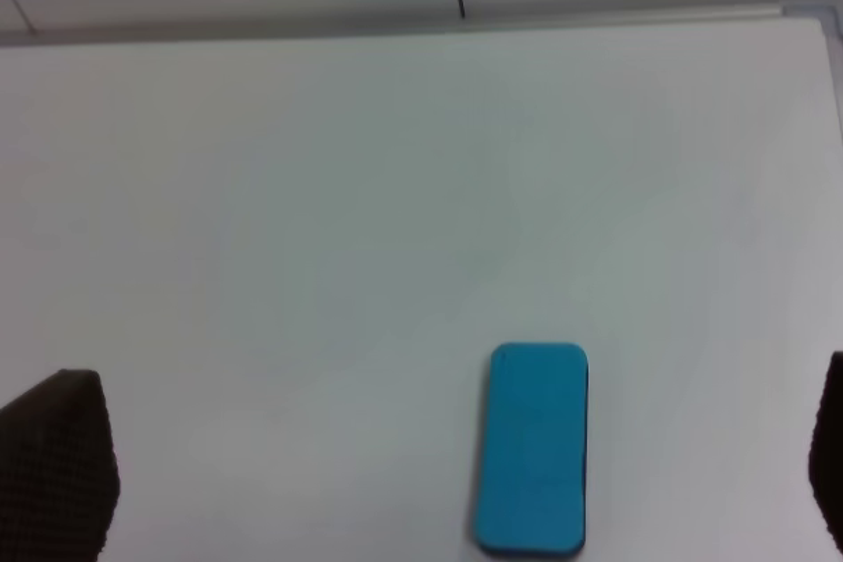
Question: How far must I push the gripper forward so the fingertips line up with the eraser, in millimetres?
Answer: around 248 mm

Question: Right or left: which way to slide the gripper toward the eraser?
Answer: right

